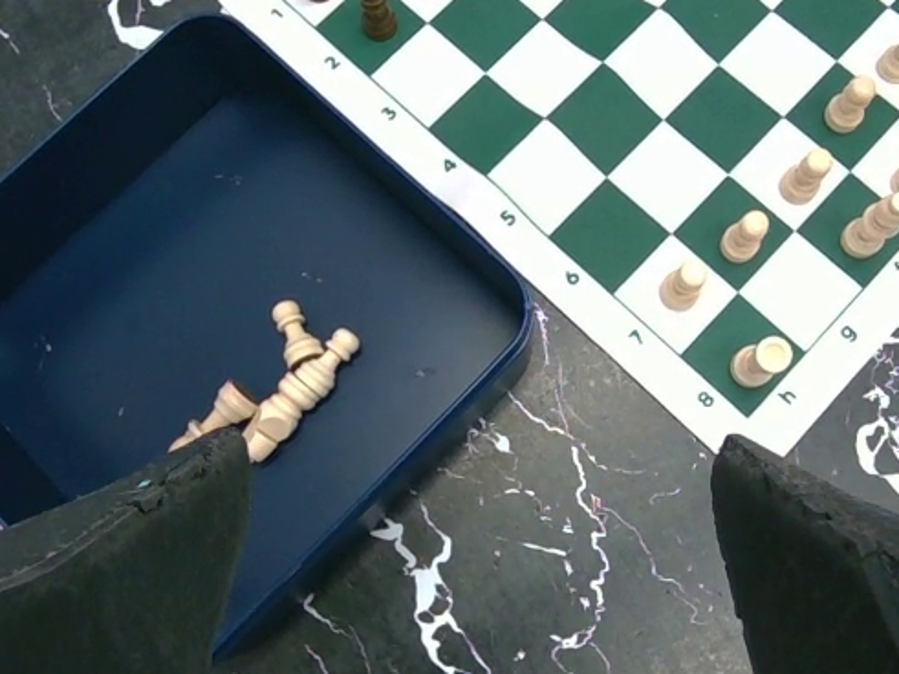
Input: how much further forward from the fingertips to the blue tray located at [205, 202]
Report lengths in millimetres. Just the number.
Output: 189
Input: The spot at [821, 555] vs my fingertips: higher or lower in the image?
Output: lower
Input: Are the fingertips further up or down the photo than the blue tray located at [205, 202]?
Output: down
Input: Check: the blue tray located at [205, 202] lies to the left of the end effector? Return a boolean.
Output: true
